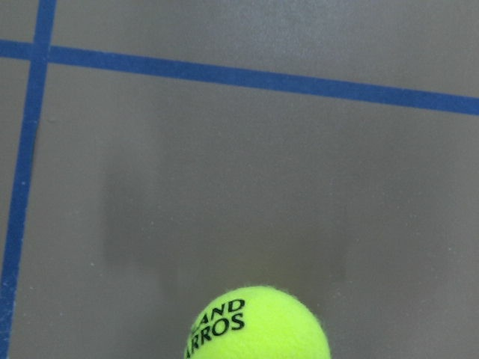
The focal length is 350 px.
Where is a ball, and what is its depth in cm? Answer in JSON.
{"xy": [260, 321], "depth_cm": 14.6}
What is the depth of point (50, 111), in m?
0.199
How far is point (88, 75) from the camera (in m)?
0.198
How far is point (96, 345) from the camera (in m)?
0.201
